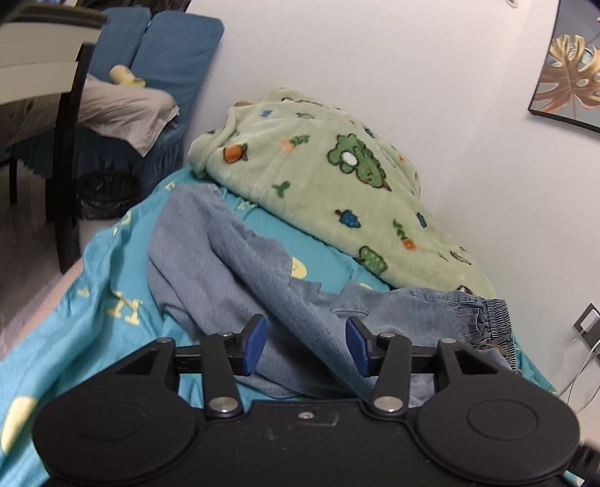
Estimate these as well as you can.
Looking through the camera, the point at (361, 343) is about 4 in away.
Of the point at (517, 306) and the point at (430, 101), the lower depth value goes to the point at (517, 306).
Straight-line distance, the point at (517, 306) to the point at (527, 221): 12 in.
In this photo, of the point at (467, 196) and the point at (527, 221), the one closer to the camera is the point at (527, 221).
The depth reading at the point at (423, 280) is 23 in.
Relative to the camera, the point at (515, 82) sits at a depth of 33 in.
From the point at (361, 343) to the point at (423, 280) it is 20 in.
